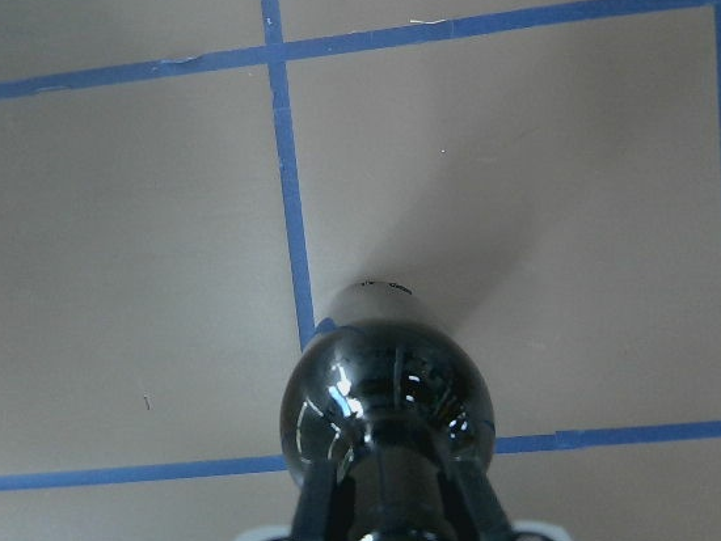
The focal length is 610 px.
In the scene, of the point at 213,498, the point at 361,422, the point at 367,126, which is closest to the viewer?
the point at 361,422

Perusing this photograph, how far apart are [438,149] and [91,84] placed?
203mm

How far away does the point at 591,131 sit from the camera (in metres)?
0.33

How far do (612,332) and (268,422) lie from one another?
0.21 meters

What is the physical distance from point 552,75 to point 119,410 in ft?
1.05

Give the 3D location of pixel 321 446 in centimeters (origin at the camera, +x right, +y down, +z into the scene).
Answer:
(-1.2, 5.3, 18.3)

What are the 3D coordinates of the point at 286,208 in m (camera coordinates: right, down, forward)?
(-0.043, -0.036, 0.349)

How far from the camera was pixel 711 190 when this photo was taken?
33.4cm

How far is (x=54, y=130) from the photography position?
352mm

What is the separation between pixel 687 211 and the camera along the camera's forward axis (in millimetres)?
336

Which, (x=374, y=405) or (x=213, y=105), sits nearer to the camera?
(x=374, y=405)

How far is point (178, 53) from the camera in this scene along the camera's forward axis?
34.2 cm

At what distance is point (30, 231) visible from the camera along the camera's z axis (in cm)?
36.0

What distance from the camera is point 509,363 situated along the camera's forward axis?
352 mm

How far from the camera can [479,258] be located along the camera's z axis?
13.62 inches

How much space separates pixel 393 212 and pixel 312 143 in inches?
2.39

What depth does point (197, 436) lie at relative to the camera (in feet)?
1.21

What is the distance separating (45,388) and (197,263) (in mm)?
126

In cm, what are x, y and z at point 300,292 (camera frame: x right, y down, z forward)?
(-3.5, 1.3, 35.4)

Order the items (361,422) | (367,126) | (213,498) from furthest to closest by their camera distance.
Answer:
(213,498) → (367,126) → (361,422)

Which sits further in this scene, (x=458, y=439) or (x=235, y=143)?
(x=235, y=143)

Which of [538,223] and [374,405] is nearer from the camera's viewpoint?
[374,405]

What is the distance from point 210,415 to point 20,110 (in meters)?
0.21
